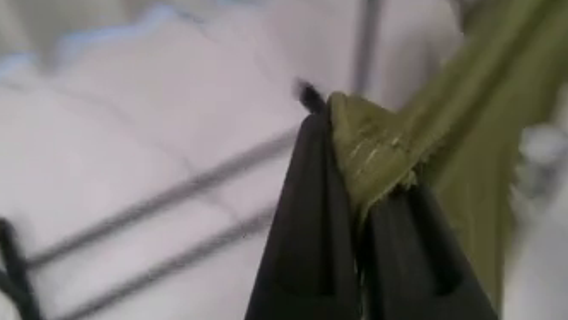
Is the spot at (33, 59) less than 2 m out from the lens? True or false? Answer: True
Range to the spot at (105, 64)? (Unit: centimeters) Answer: 139.3
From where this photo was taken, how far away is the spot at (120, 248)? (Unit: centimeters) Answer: 110.8
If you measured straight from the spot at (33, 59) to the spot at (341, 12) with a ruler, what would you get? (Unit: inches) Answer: 31.4
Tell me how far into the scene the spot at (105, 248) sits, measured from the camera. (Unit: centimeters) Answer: 110.8
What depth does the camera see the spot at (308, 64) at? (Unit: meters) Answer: 1.393
